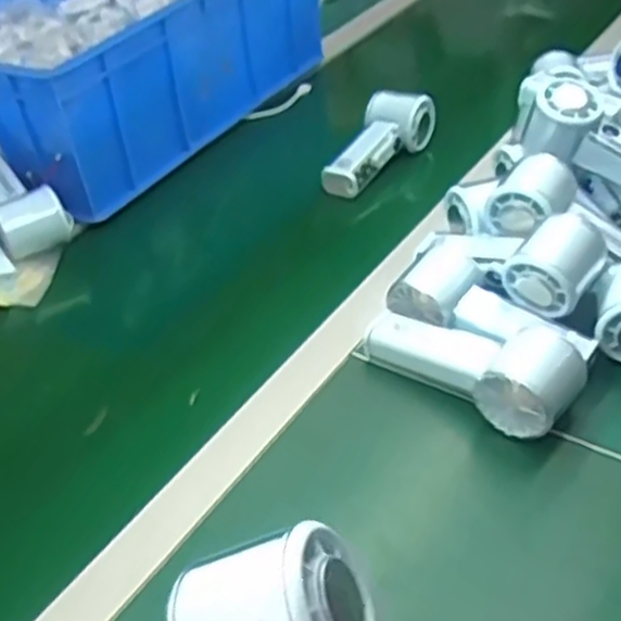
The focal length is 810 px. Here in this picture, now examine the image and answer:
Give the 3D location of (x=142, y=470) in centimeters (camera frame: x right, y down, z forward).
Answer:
(-18.0, 17.2, 86.2)

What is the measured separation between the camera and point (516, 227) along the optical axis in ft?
2.14

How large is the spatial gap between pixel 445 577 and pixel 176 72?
24.81 inches

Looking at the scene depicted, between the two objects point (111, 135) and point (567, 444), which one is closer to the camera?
point (567, 444)

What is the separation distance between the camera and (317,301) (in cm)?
108.7

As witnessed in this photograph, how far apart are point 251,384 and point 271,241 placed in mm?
189

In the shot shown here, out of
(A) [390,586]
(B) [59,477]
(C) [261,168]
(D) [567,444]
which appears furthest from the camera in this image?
(C) [261,168]

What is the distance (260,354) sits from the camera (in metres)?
1.03

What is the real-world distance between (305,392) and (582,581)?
253mm

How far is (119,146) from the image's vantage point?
32.64 inches

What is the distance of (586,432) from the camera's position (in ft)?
1.82

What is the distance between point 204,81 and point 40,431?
0.43 meters

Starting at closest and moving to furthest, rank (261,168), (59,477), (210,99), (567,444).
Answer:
(567,444), (59,477), (210,99), (261,168)

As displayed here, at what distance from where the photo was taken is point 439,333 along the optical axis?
59.5 centimetres

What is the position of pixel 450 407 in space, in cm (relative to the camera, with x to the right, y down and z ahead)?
(10.1, 7.1, 58.8)

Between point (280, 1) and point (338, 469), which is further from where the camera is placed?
point (280, 1)

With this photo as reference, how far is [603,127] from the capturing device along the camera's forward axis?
2.312 feet

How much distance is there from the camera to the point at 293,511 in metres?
0.56

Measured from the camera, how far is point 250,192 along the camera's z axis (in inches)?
40.55

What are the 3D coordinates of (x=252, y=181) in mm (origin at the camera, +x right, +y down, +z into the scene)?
(-74, -163, 1028)

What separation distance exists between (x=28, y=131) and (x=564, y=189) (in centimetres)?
51.1

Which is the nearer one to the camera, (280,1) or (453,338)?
(453,338)

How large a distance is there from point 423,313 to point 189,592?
1.194ft
